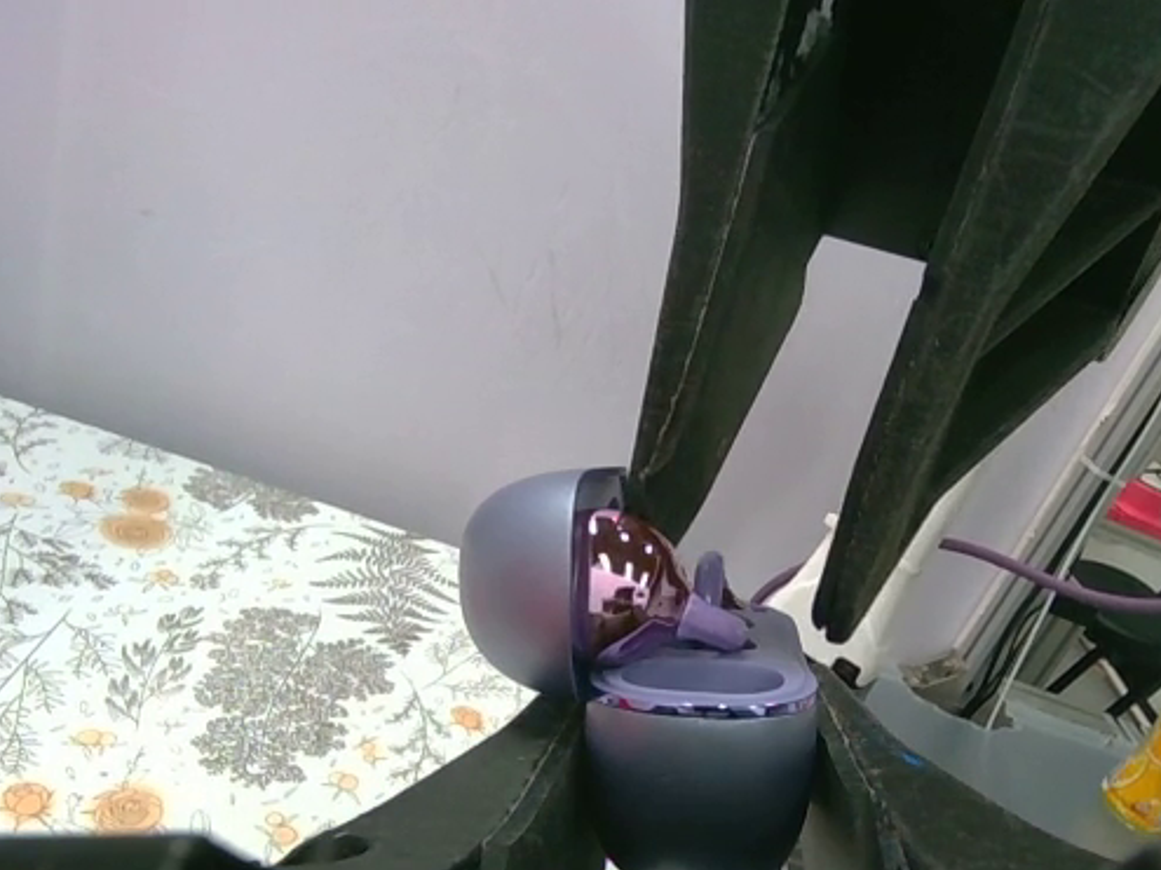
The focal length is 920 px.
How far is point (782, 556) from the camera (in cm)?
80.9
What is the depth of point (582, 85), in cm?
61.8
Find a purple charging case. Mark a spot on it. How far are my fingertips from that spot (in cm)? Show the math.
Where the fingertips would meet: at (704, 678), depth ≈ 14.9 cm
Purple charging case: at (697, 697), depth ≈ 9.9 cm
Forward = object depth - fingertip depth = 9.9 - 14.9 = -5.0 cm
Right of the fingertips ≈ 0.0 cm
Down from the fingertips ≈ -0.4 cm
Total distance = √(forward² + right² + down²) = √((-5.0)² + 0.0² + (-0.4)²) = 5.0 cm
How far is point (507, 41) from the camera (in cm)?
60.4
